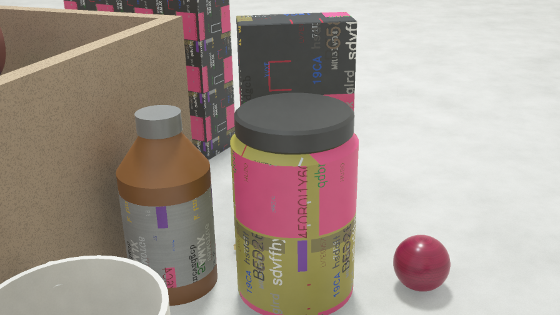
Seen from the camera, the ball located at (421, 262) lies at a depth of 414 millimetres.
In this image, the depth of the jar located at (294, 202) is roughly 364 millimetres.
The distance from the ball located at (421, 262) to the bottle located at (169, 205) is 173 millimetres.
From the viewpoint of this photo, the bottle located at (169, 205) is 394 millimetres away.
From where the picture was taken, point (214, 272) is about 443 millimetres away.
In this image, the depth of point (45, 239) is roughly 379 millimetres.
Taking depth into account, point (433, 57) and the jar located at (294, 202) are 739 millimetres apart.
